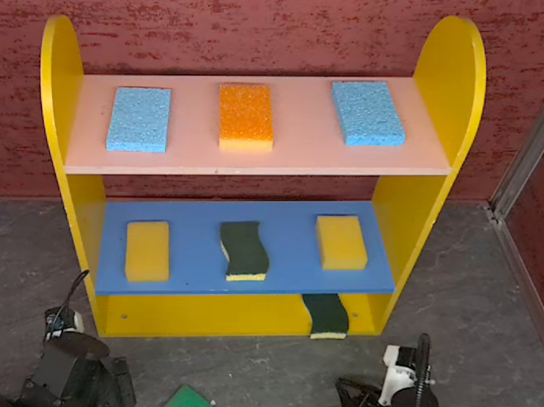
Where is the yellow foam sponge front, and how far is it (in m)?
(343, 247), 0.938 m
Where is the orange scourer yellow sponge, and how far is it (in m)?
(245, 109), 0.753 m
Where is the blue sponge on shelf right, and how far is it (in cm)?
(367, 114), 75.8 cm
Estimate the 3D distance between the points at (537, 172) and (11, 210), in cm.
110.9
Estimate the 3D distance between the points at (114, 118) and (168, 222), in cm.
26.7
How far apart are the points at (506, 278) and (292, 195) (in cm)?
46.5
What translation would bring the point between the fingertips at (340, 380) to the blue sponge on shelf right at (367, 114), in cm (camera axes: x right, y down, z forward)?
0.2, -39.1, -14.7
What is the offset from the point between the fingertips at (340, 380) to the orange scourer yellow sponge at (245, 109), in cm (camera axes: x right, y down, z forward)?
-16.2, -39.7, -15.2
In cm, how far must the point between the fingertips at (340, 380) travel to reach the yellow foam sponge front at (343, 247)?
21.8
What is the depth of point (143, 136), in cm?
72.2
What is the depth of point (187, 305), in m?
1.036
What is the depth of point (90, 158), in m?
0.725
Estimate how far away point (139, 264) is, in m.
0.924
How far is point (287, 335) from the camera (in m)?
1.030
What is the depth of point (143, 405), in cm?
94.5
